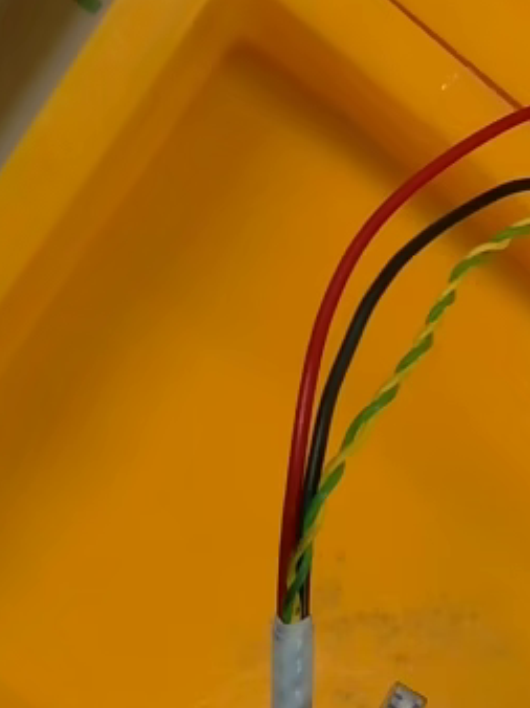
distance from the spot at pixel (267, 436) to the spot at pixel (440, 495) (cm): 6.2
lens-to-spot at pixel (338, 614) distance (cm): 28.7
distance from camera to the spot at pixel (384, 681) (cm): 29.4
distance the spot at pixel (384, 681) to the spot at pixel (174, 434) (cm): 11.9
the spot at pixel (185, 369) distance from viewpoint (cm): 26.4
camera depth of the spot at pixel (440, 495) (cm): 27.6
